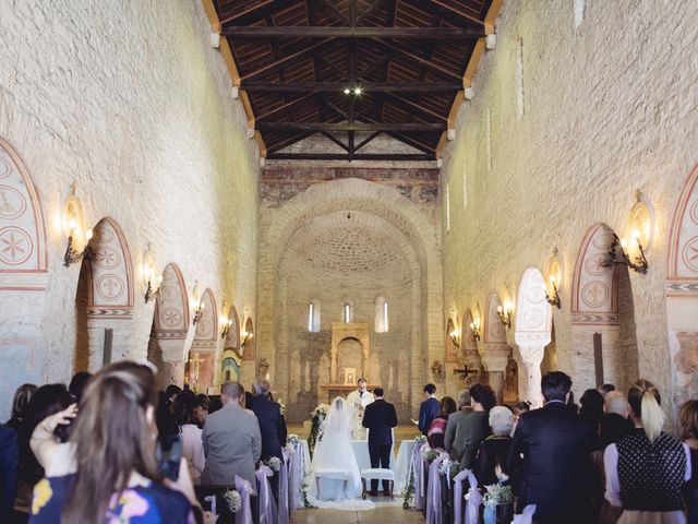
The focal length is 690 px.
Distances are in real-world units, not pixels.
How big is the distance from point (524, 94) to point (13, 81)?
8.22 m

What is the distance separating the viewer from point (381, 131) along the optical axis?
2084 cm

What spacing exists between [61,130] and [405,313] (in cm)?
1818

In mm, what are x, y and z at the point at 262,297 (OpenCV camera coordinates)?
(-2644, 1081, 20969)

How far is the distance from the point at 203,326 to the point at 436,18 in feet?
27.3

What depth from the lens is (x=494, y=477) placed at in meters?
5.49

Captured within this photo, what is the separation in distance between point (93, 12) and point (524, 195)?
23.5 feet

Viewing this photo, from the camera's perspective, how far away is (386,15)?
1567 centimetres

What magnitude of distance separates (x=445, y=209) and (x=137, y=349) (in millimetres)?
12622

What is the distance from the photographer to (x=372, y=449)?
33.0 ft

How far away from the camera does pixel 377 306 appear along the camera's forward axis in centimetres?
2505

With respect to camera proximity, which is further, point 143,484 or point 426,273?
point 426,273

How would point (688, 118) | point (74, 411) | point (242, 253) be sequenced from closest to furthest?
point (74, 411)
point (688, 118)
point (242, 253)

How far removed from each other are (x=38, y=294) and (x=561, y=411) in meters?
4.75

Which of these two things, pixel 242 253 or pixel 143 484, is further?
pixel 242 253

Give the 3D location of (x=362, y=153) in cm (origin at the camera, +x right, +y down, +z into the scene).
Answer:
(43, -339, 2145)

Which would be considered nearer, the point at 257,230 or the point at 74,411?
the point at 74,411

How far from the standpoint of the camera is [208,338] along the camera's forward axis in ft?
48.8

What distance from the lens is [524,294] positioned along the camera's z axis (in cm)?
1202

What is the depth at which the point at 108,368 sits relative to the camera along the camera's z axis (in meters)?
2.04

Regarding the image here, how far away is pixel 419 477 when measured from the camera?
29.7ft

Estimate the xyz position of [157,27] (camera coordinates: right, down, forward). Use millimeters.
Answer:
(-2808, -3432, 10086)

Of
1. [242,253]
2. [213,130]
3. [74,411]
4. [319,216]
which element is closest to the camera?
[74,411]
